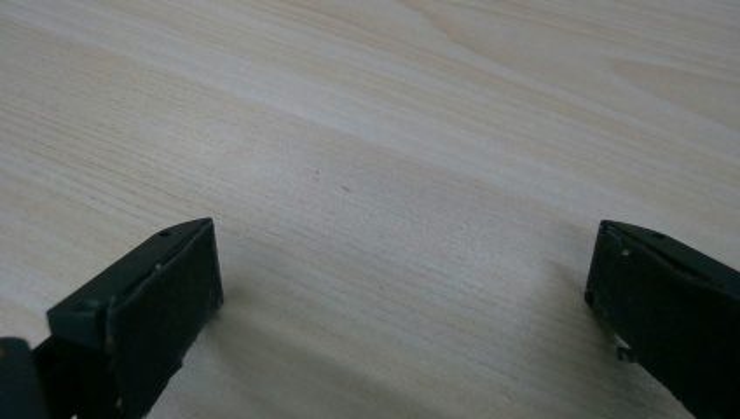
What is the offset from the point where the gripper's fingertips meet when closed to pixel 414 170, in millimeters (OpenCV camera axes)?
(5, -18, 3)

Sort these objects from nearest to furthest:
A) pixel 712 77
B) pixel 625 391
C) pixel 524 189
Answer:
pixel 625 391 < pixel 524 189 < pixel 712 77

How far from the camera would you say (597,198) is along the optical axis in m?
0.11

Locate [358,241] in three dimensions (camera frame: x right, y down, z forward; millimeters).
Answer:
(-3, 9, 105)

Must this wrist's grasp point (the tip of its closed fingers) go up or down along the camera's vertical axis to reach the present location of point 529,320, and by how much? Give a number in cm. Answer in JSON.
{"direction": "down", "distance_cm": 2.2}

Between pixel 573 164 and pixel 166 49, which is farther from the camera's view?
pixel 166 49

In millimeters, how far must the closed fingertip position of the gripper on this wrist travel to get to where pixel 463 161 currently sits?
29

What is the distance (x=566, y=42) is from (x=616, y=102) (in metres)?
0.03

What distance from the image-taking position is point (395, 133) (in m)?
0.12

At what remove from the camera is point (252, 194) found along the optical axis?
11.2 cm

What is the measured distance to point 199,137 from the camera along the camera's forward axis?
121 mm

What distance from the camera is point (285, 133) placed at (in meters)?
0.12

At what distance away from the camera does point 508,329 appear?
95mm

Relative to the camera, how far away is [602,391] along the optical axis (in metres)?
0.09

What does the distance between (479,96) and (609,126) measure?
0.04 meters

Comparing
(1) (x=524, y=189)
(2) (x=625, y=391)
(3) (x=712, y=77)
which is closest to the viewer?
(2) (x=625, y=391)

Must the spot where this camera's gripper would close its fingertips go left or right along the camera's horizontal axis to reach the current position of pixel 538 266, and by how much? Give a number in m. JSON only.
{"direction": "right", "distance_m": 0.037}

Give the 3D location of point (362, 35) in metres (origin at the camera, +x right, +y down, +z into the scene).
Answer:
(-0.003, -0.065, 0.142)

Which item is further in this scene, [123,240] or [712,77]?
[712,77]

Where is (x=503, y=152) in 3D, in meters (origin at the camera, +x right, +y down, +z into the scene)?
(0.042, -0.018, 0.118)

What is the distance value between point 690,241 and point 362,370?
98 millimetres

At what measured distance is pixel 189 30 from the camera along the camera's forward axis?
0.14 metres

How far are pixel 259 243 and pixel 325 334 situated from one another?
0.03 metres

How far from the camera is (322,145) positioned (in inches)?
4.70

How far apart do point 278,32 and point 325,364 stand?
0.12 m

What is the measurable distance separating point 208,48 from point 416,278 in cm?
11.3
